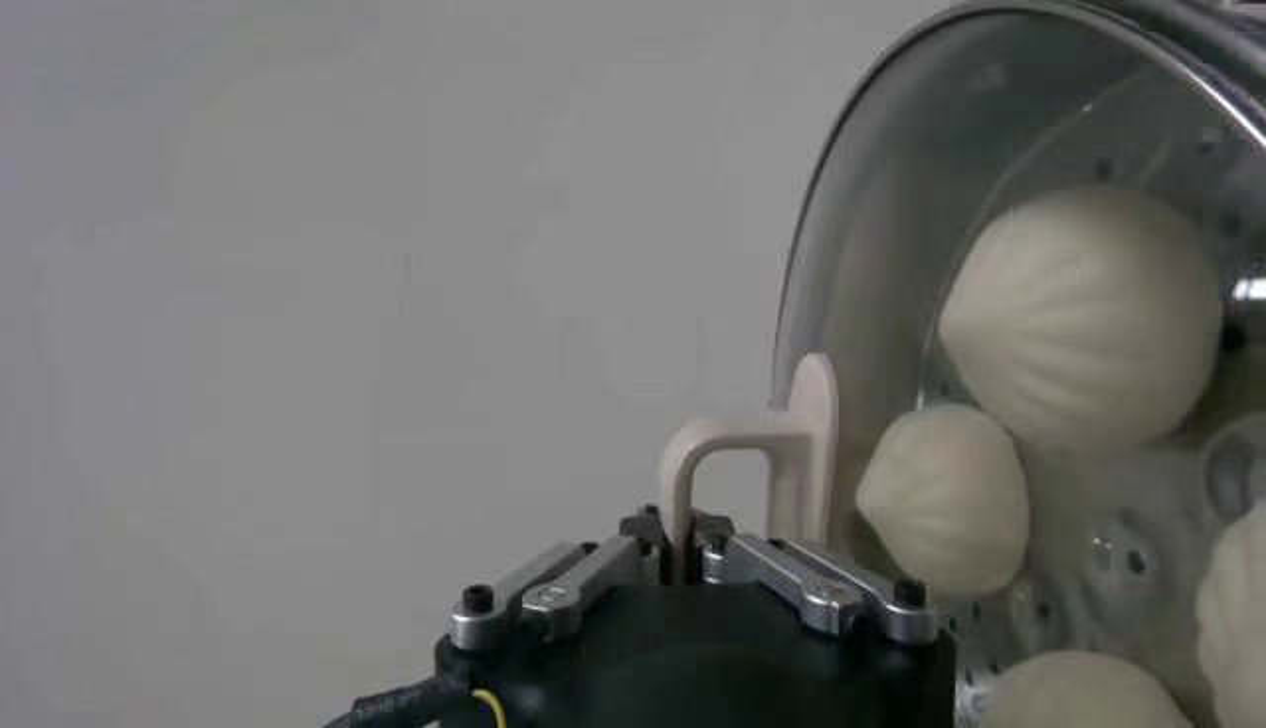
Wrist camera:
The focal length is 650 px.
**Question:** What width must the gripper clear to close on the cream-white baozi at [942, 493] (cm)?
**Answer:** 6.5

